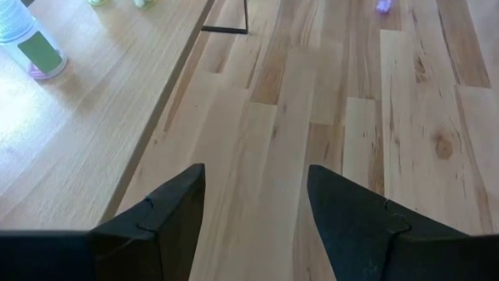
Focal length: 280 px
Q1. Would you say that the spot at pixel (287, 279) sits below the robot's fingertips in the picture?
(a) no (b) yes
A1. (b) yes

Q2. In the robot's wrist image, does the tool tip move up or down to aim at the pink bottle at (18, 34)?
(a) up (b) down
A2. (a) up

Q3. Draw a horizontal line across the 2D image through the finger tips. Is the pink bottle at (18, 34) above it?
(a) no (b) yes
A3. (b) yes

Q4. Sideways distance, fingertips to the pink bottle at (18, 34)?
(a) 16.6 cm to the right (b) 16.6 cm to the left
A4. (b) 16.6 cm to the left

